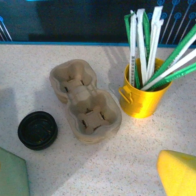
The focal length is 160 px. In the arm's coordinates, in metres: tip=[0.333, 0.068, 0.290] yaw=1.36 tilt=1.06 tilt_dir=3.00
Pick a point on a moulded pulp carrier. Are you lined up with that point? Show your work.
Moulded pulp carrier: at (84, 100)
Going straight down, the gripper lands at: (93, 193)
Error right in the picture ≈ -0.006 m
Error up in the picture ≈ 0.173 m
Picture right, in the arm's axes = (cos(yaw), sin(yaw)) = (cos(1.36), sin(1.36)) = (0.209, 0.978)
Picture up, in the arm's axes = (-sin(yaw), cos(yaw)) = (-0.978, 0.209)
Move = error right * picture right + error up * picture up = -0.006 * (0.209, 0.978) + 0.173 * (-0.978, 0.209) = (-0.170, 0.030) m
Goal = tip + move = (0.333, 0.068) + (-0.170, 0.030) = (0.163, 0.098) m
Length of the move = sqrt((-0.170)^2 + 0.030^2) = 0.173 m
Lined up (within 0.02 m)? 0.173 >= 0.02, so no
